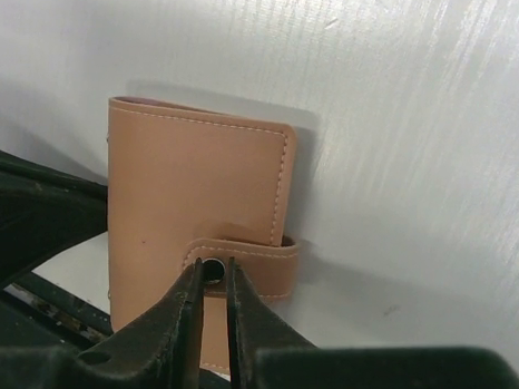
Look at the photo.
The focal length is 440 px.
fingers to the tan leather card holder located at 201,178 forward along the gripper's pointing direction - 31 millimeters
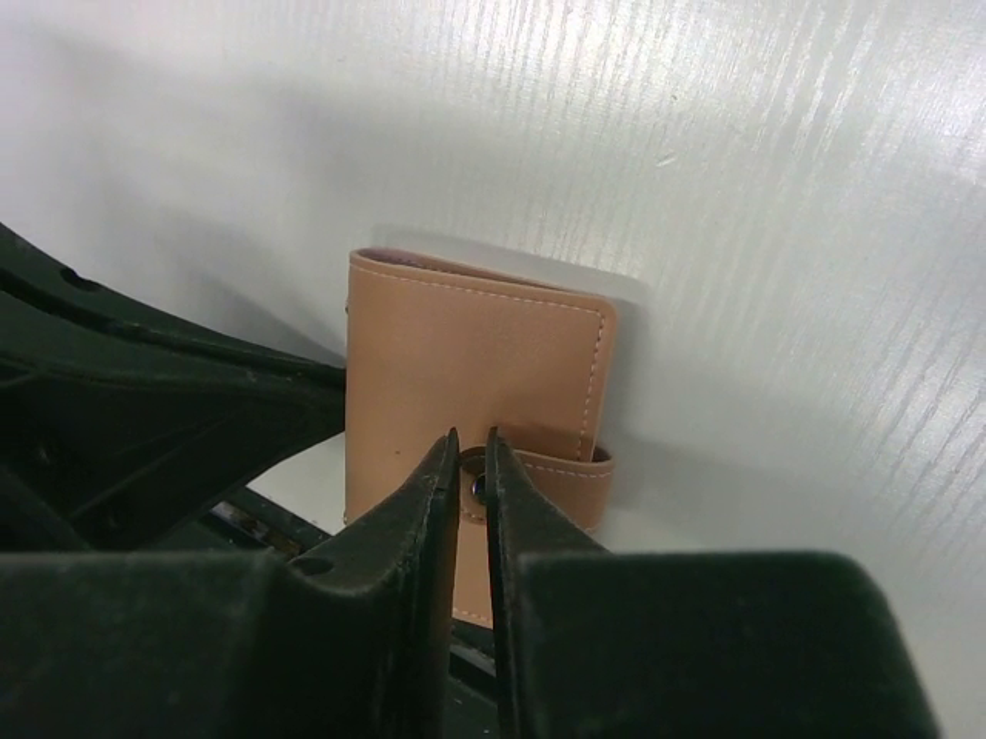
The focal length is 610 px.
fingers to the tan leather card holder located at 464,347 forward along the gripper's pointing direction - 25 millimeters
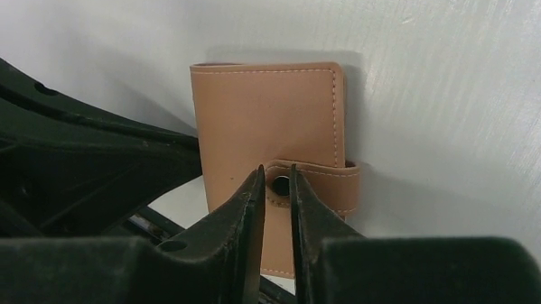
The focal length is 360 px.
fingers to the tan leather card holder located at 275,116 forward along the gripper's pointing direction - 21 millimeters
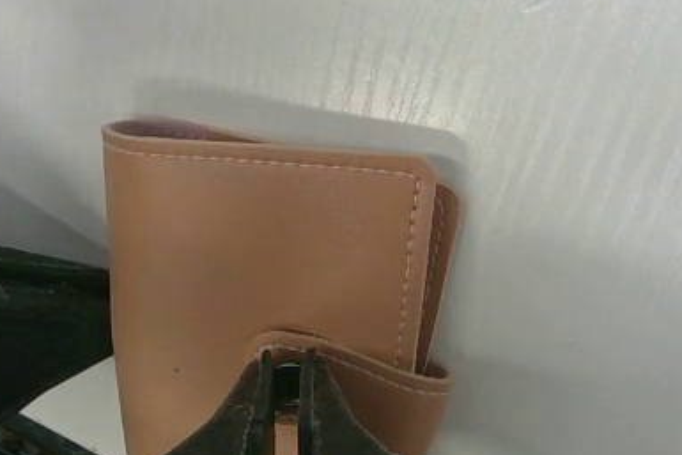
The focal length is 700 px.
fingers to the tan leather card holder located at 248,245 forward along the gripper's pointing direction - 17 millimeters
